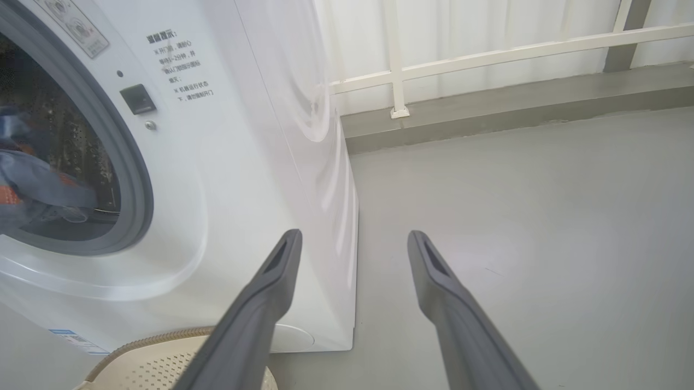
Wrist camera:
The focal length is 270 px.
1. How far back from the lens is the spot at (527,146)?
It's roughly 84.2 cm from the lens.
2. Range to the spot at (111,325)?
About 43.2 cm.
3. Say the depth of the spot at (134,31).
I'd estimate 17.0 cm.
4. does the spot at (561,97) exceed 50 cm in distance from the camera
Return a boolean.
true
